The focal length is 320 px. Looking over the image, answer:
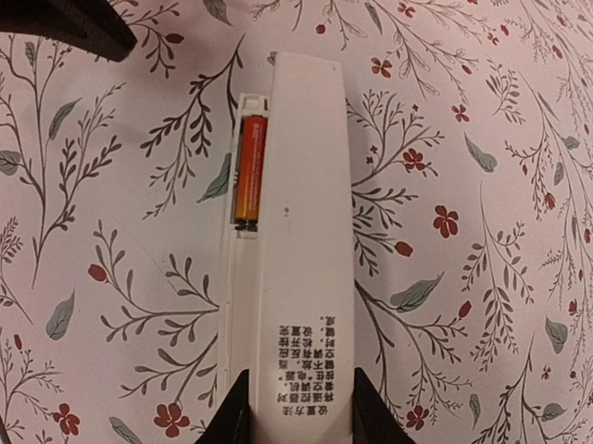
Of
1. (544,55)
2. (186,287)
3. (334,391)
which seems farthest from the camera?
(544,55)

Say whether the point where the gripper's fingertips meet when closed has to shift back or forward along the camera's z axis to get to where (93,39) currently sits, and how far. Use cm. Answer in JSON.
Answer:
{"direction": "back", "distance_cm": 2.2}

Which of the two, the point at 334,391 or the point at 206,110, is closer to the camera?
the point at 334,391

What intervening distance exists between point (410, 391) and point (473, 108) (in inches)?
6.55

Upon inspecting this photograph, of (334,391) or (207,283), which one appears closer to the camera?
(334,391)

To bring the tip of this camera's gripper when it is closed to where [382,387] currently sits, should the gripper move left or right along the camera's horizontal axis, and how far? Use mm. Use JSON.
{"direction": "right", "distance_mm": 40}

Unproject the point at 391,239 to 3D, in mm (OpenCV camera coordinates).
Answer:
(45, 9, 147)

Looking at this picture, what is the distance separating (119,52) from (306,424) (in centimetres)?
11.8

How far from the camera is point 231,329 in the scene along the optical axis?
11.6cm

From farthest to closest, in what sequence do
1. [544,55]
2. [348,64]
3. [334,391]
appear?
[544,55] → [348,64] → [334,391]

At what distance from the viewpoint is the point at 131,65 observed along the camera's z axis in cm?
14.5

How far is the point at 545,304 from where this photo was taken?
153mm

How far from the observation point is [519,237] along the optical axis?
157 mm

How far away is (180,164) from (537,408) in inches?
10.39

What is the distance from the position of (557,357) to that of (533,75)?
20.9 centimetres

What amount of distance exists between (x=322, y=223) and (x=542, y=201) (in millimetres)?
169

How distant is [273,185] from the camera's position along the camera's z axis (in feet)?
0.304

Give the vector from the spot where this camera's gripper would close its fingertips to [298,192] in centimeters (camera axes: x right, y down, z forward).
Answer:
(-0.1, -6.1, 0.0)

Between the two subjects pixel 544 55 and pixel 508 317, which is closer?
pixel 508 317

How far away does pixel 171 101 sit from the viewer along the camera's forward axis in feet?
0.475

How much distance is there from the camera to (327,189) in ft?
0.314

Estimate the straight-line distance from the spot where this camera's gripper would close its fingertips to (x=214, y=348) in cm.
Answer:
5.3

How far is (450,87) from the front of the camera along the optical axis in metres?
0.166

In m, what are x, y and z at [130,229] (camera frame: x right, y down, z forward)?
(-0.078, 0.005, 0.133)

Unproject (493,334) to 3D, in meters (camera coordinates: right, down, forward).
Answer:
(0.109, 0.064, 0.146)

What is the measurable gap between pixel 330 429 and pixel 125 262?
11.2cm

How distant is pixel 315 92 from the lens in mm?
110
